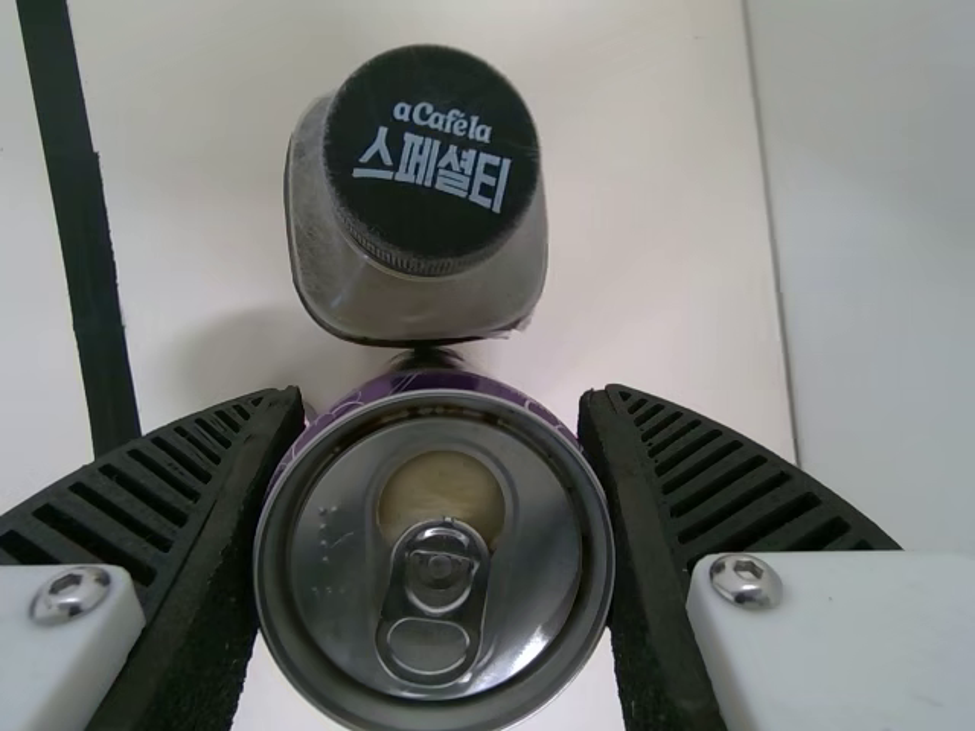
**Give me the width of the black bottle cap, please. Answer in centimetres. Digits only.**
3.7

